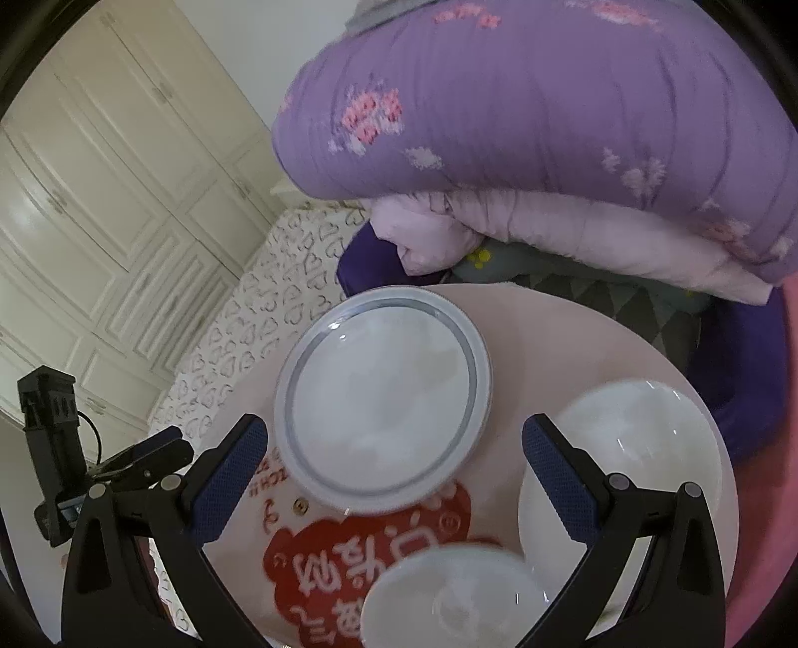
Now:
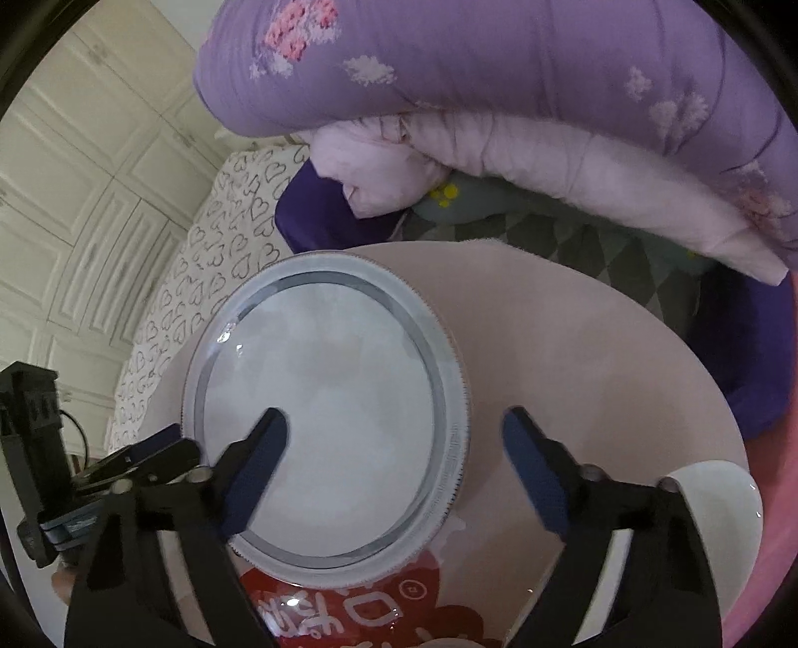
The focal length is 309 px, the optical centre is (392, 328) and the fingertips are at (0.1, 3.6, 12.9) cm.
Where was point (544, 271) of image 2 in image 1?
[557, 306]
